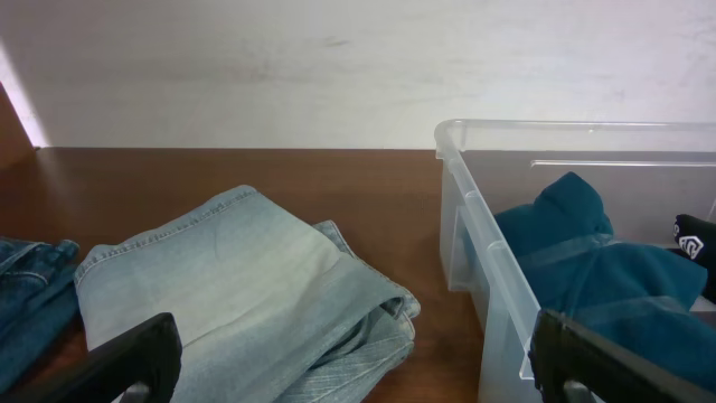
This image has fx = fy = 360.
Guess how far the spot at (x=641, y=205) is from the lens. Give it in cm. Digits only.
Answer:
37.6
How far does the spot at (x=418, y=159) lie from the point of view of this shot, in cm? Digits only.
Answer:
58.0
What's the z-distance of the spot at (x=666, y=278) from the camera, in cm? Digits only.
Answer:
23.3
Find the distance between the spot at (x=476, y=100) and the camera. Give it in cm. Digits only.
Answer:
57.5
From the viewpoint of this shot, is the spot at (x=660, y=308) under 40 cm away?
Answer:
Yes
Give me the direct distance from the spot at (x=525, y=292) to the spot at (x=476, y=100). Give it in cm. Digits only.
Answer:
47.2
